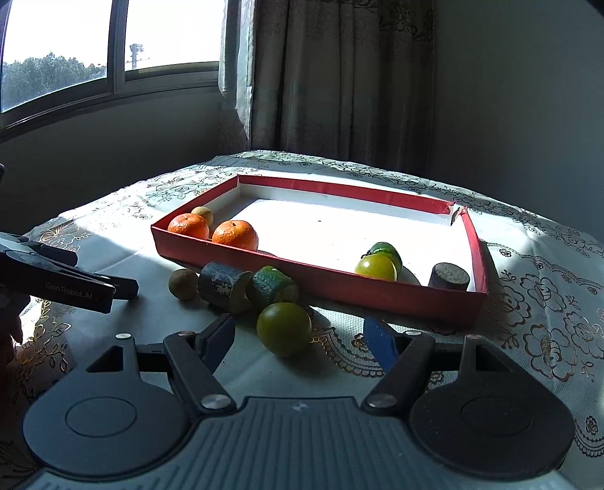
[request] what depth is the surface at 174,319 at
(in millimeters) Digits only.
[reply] 199
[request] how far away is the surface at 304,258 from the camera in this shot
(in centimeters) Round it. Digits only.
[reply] 27
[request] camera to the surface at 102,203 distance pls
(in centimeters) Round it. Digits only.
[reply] 42
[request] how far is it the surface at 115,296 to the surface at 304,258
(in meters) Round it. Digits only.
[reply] 0.18
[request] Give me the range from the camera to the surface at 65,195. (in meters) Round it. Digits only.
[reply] 0.67
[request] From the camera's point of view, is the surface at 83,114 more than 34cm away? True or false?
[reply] True
